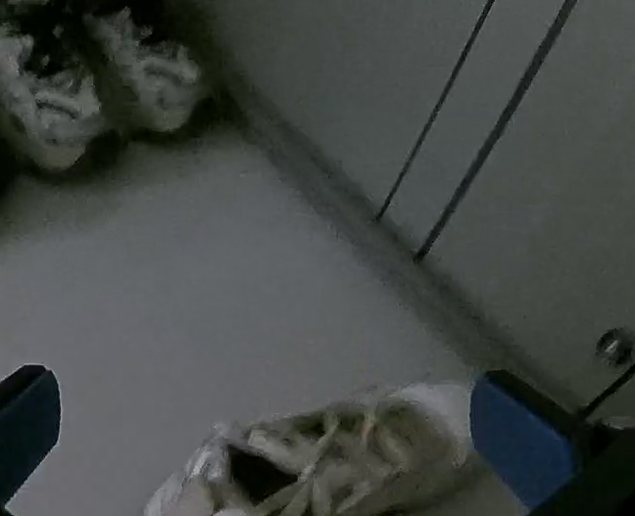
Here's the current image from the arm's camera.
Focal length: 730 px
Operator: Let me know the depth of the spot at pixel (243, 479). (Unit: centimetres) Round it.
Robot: 43 centimetres
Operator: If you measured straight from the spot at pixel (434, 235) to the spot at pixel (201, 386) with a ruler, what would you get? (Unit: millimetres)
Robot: 232 millimetres
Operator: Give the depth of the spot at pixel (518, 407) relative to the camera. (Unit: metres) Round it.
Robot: 0.11 metres
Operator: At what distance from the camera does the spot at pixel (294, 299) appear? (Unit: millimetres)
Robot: 666 millimetres
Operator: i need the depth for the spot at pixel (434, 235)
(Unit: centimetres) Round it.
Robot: 62 centimetres
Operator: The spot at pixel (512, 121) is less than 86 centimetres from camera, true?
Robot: yes
